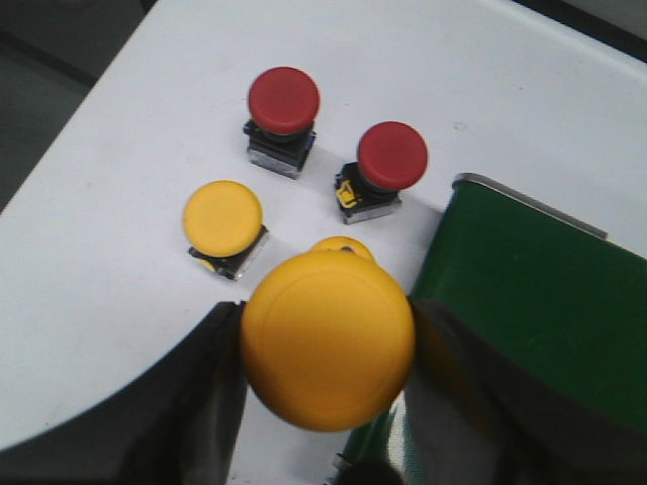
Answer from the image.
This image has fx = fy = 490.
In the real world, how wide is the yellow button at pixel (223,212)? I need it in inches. approx. 1.4 inches
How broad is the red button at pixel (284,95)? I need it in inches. approx. 1.5 inches
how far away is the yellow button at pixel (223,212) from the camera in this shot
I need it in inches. approx. 9.4 inches
